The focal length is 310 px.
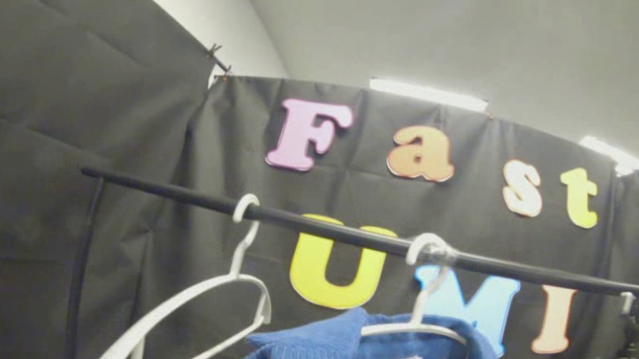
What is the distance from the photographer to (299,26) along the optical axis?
2355mm

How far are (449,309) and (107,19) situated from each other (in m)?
1.556

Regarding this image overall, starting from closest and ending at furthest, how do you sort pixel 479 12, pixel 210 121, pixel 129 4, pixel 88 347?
pixel 88 347
pixel 129 4
pixel 210 121
pixel 479 12

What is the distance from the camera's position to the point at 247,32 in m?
2.011

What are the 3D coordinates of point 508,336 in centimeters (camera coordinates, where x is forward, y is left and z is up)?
(71.2, -62.9, -53.0)

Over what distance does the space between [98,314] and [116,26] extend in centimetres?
113.1

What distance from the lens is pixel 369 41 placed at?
2417mm

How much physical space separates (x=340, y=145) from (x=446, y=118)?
1.538 ft

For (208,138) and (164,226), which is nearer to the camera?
(164,226)

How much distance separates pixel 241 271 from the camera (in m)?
0.907

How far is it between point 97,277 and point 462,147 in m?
1.384

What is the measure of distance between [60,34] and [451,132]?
1.417m

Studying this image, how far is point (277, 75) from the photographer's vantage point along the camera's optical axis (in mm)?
2744

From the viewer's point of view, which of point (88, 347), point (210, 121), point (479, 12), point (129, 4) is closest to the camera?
point (88, 347)

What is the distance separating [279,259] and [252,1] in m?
2.307

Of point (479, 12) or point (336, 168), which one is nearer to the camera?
point (336, 168)

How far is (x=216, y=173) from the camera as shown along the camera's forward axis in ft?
3.546

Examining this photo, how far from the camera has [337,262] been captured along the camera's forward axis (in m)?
0.940

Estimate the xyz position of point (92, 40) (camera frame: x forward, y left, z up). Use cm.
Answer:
(68.9, 70.0, 54.9)

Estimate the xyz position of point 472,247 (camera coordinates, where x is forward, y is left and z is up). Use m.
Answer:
(0.897, -0.513, -0.236)

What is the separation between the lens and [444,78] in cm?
263.5

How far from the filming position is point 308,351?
12.4 centimetres

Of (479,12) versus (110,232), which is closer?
(110,232)
